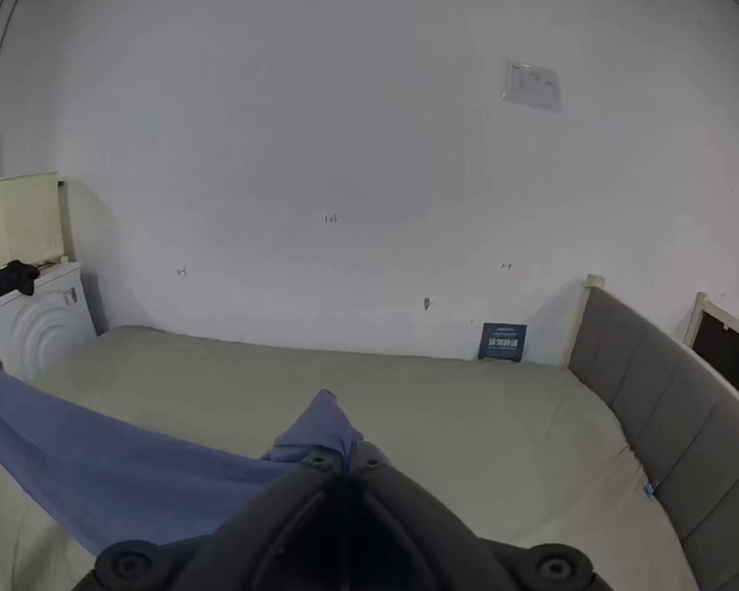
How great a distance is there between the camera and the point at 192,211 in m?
1.008

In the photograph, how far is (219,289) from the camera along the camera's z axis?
1.100 metres

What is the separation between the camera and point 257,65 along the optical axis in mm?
819

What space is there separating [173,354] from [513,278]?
1.273 meters

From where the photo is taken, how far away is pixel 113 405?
642 mm

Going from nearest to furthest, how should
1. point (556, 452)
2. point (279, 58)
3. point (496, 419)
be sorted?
point (556, 452), point (496, 419), point (279, 58)

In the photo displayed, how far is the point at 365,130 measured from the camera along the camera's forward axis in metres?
0.886

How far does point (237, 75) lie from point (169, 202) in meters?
0.555

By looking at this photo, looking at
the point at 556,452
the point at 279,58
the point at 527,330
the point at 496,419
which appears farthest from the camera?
the point at 527,330

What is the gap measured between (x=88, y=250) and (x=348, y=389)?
147.8cm

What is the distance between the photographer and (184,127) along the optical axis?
35.39 inches

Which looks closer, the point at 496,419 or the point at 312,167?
the point at 496,419

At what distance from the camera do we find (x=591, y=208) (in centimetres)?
88.7

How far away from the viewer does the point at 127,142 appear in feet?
3.012

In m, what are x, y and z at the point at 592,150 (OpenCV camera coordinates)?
(0.797, -0.522, 0.819)

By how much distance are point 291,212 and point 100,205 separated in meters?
1.006

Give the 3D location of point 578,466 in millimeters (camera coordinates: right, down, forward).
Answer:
(497, 385, 526)

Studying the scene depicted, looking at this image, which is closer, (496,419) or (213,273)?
(496,419)

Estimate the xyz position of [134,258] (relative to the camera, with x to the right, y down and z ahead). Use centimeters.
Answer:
(-104.7, -18.4, 108.9)

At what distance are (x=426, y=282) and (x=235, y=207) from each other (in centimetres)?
72.6

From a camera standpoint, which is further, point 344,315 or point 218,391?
point 344,315

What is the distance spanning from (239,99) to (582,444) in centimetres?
147.6

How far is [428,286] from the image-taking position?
3.394 feet
